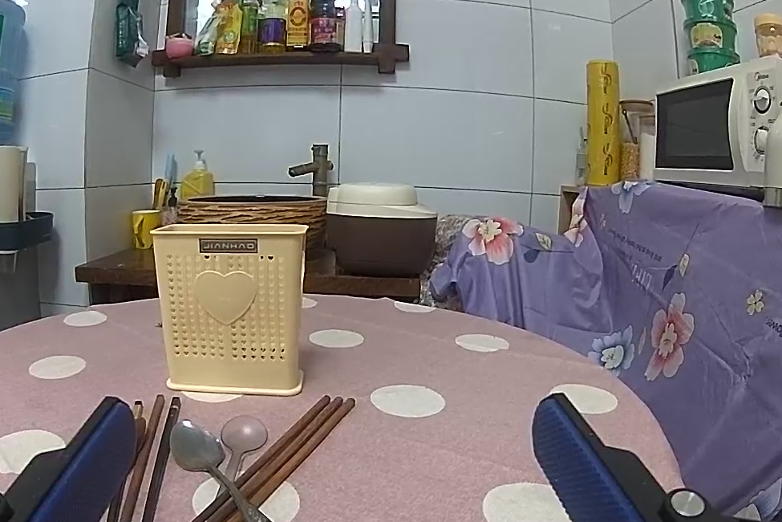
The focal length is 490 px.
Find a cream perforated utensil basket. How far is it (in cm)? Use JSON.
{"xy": [228, 284], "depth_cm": 43.7}
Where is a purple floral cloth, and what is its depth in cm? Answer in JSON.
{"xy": [727, 342], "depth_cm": 56.5}
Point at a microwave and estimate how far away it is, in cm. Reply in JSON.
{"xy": [715, 117], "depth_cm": 76.4}
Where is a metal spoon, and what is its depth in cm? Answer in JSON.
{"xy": [197, 450], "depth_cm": 32.6}
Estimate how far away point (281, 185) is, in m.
1.476
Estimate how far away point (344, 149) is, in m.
1.449
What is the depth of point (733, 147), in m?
0.700
